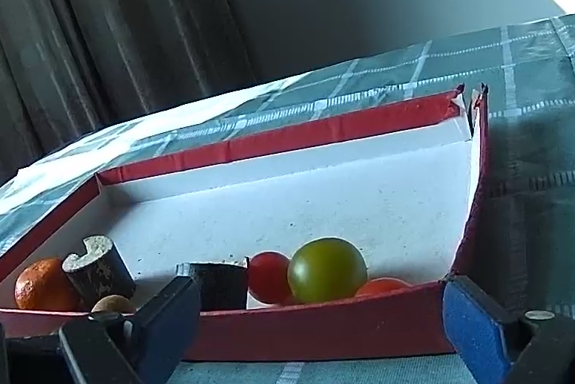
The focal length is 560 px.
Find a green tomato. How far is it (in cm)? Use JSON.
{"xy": [326, 270], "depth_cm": 22.8}
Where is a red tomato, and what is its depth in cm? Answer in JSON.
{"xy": [268, 267], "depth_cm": 25.3}
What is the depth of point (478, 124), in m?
0.30
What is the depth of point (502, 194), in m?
0.28
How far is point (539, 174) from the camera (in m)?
0.29
